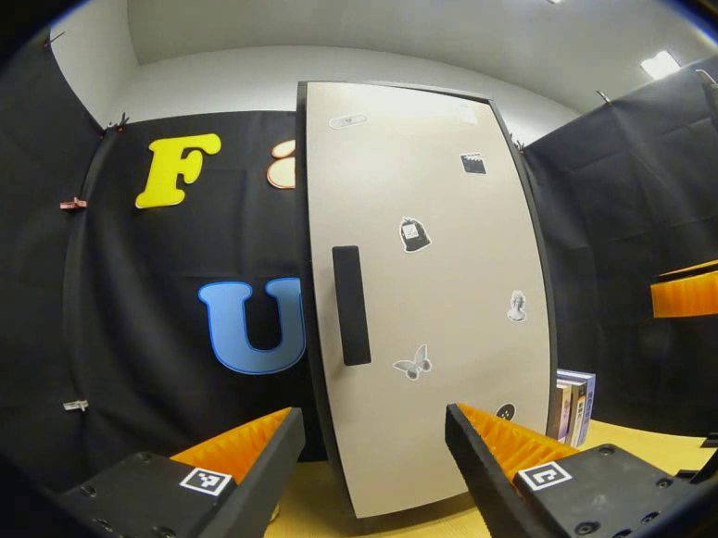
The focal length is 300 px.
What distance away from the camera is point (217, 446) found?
0.083 m

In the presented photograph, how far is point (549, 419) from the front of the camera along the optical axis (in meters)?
0.394

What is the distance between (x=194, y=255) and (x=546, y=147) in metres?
1.610

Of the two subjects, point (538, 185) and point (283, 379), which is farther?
point (538, 185)

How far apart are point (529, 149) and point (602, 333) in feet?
3.533

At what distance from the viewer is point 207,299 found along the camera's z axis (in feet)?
2.809

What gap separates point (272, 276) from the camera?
93.2 cm

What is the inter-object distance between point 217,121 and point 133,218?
557 mm

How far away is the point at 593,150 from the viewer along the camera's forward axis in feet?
2.878

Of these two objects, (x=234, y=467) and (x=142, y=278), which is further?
(x=142, y=278)

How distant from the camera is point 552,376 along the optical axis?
1.332 feet

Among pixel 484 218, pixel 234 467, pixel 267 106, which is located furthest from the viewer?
pixel 267 106

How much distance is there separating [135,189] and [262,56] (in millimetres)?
1072

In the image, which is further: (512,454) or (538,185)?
(538,185)

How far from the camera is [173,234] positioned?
0.859m

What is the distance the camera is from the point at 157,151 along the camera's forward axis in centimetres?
88.9

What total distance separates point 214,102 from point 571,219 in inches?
67.24

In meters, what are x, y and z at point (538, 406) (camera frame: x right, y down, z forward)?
(0.311, 0.274, 0.395)

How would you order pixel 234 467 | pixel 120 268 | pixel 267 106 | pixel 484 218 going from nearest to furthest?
1. pixel 234 467
2. pixel 484 218
3. pixel 120 268
4. pixel 267 106

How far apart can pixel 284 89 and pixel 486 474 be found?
1527 mm

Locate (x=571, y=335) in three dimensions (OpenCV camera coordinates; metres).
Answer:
(0.907, 0.325, 1.006)

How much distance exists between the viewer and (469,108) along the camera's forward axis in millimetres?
499

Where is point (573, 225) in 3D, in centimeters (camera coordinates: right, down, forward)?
(93.5, -21.9, 103.6)
